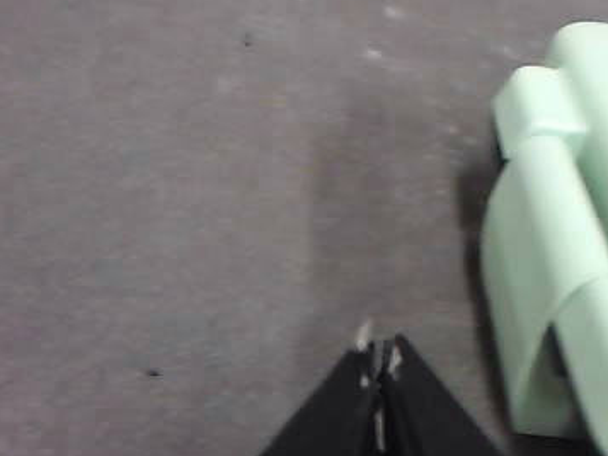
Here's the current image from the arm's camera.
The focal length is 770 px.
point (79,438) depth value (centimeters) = 24
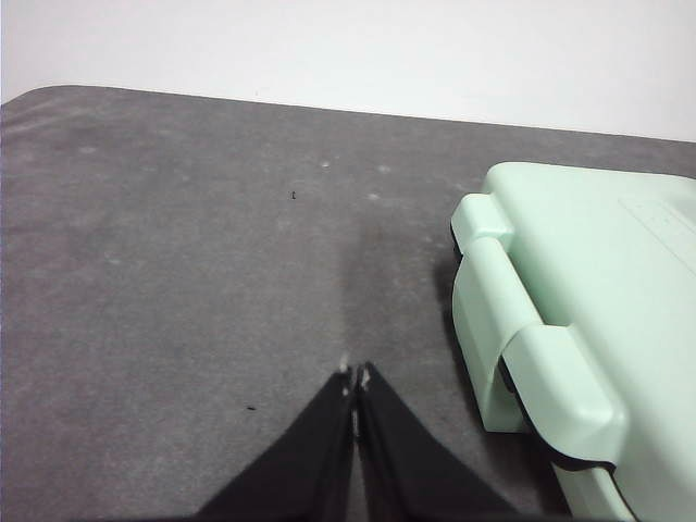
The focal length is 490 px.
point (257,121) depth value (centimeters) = 62
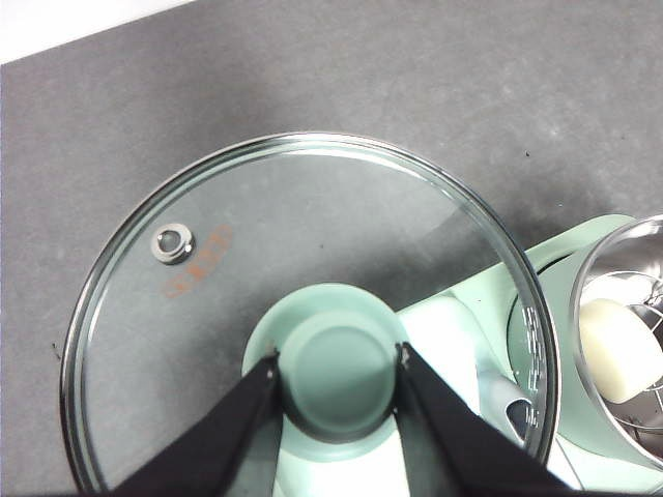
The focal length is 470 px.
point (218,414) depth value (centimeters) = 9
